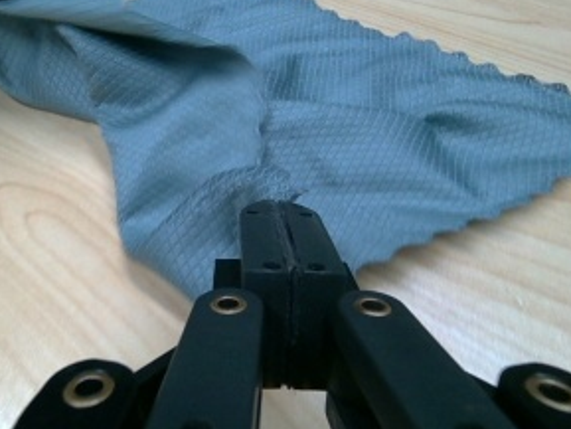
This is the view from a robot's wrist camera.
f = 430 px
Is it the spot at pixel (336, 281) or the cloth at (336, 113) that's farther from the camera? the cloth at (336, 113)
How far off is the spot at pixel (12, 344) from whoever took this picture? 12.5 centimetres
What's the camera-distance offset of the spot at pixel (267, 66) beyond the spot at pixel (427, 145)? 3.0 centimetres
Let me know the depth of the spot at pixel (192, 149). 16.4 centimetres
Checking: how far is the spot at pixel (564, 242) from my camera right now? 15.2 centimetres
